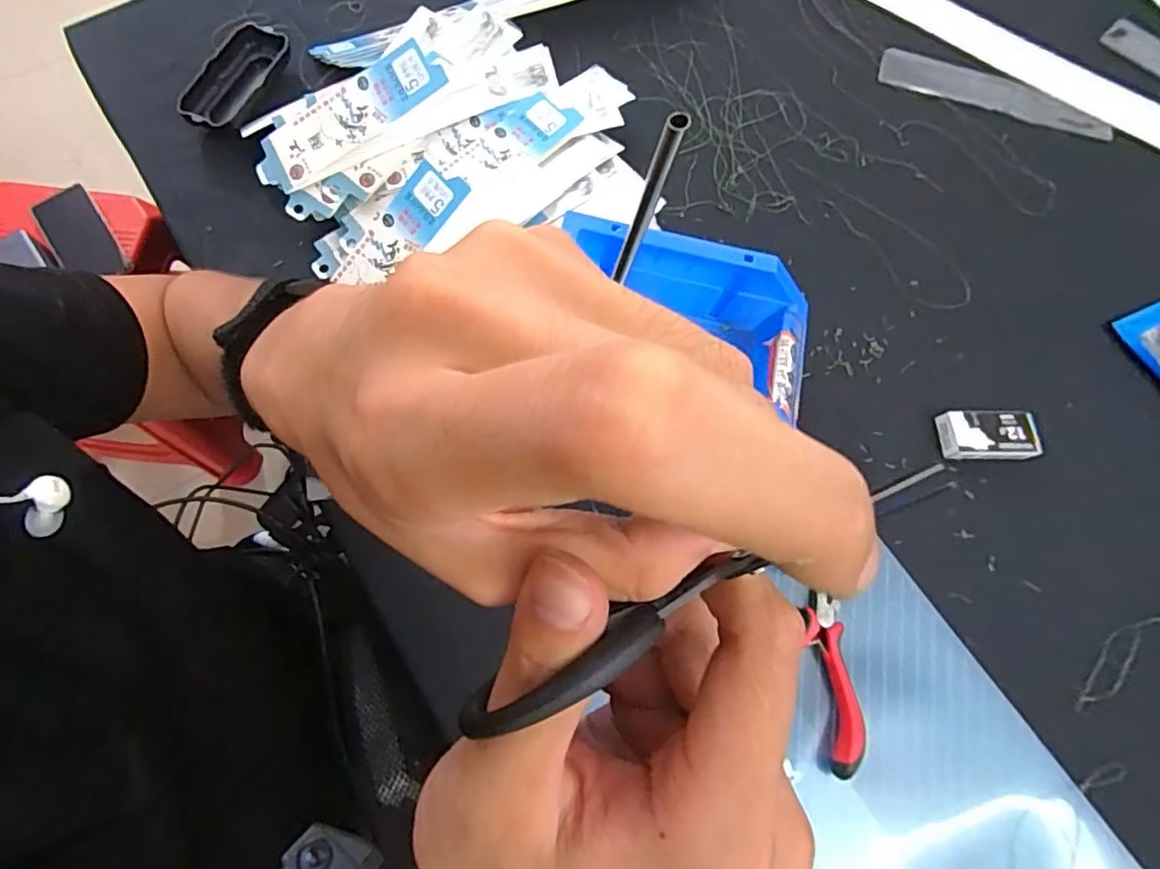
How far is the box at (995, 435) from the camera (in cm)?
43.7
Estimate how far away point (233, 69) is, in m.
0.543
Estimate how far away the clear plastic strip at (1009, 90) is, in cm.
55.9
